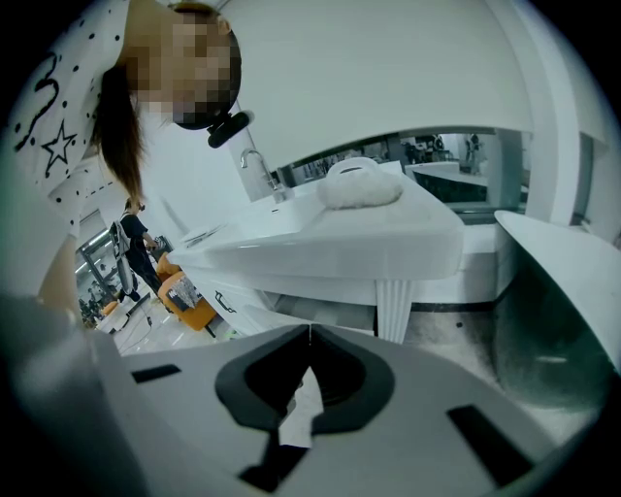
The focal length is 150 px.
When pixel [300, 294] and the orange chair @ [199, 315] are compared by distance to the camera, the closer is pixel [300, 294].
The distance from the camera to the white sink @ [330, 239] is 5.1 inches.
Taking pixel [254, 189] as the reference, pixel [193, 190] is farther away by 6.2 inches.
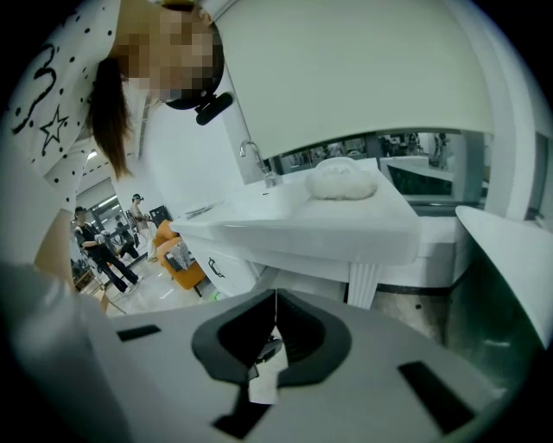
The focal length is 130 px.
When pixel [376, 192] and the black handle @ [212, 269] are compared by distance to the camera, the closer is pixel [376, 192].
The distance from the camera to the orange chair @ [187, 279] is 39.3 inches.
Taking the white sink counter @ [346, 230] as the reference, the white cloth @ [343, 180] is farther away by 4.9 inches.
